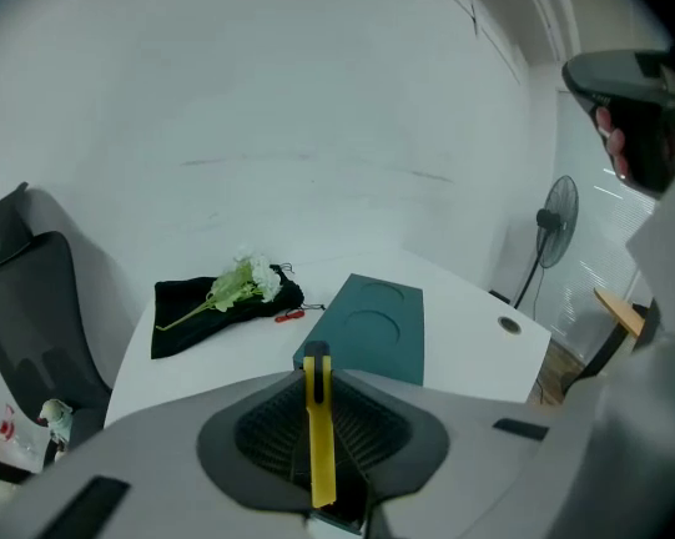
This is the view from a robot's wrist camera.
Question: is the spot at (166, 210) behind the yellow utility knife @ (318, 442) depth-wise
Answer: yes

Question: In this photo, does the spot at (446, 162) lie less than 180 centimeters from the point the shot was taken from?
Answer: yes

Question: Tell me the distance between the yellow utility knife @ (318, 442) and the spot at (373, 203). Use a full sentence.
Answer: Measured point to point, the yellow utility knife @ (318, 442) and the spot at (373, 203) are 67.5 centimeters apart.

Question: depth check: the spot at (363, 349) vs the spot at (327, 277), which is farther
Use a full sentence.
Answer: In this photo, of the spot at (363, 349) and the spot at (327, 277), the more distant one is the spot at (327, 277).

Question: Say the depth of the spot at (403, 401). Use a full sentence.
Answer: In camera coordinates, the spot at (403, 401) has a depth of 6.4 centimeters.

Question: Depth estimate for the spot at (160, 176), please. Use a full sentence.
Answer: In this image, the depth of the spot at (160, 176) is roughly 30.5 centimeters.

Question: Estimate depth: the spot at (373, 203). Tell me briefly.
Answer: The depth of the spot at (373, 203) is 65.6 centimeters.

